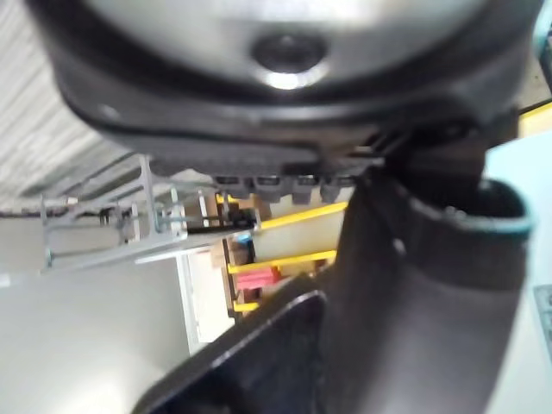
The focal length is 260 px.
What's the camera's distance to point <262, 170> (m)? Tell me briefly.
The distance between the lens and point <262, 170> is 0.075 meters.
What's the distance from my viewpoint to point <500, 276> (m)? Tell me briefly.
Point <500, 276> appears at a camera distance of 0.043 meters.
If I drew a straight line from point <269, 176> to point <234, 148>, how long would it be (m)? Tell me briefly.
The actual distance between point <269, 176> and point <234, 148> is close to 0.033 meters.
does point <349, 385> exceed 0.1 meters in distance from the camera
No.
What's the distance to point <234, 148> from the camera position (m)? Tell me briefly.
Along the camera's viewing axis, point <234, 148> is 0.058 meters out.
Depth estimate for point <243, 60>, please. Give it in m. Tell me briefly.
Point <243, 60> sits 0.043 meters from the camera.
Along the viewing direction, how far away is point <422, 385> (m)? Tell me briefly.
The estimated depth of point <422, 385> from the camera is 0.052 meters.
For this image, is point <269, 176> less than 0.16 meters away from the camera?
Yes.
